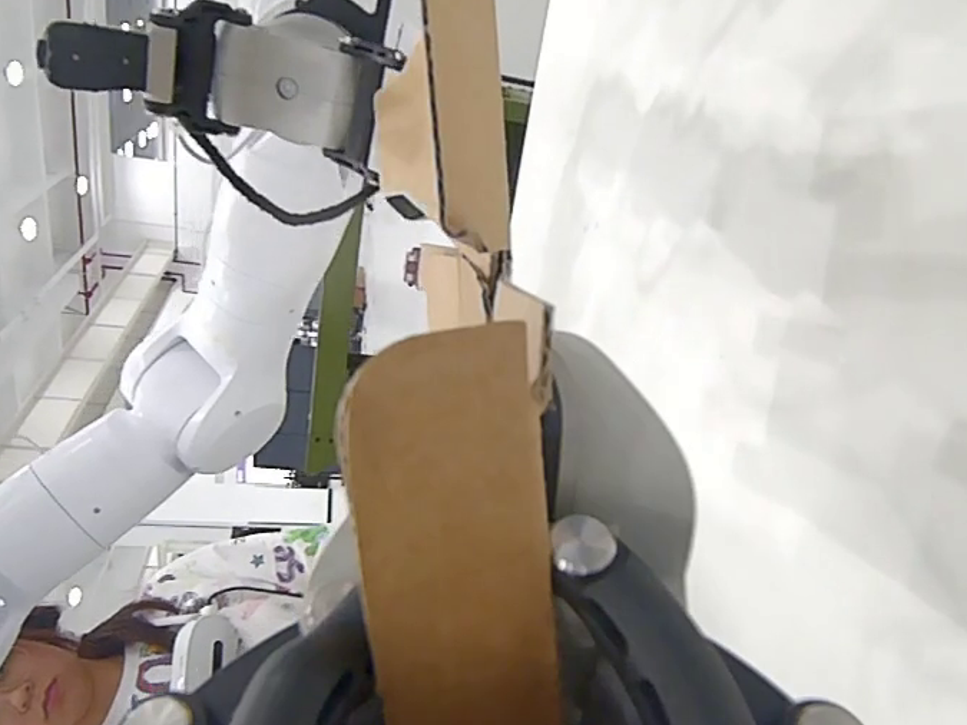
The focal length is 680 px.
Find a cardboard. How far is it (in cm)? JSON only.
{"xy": [443, 431], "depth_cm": 8.1}
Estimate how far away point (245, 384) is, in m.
0.520
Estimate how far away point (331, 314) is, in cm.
107.9
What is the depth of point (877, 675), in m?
0.232
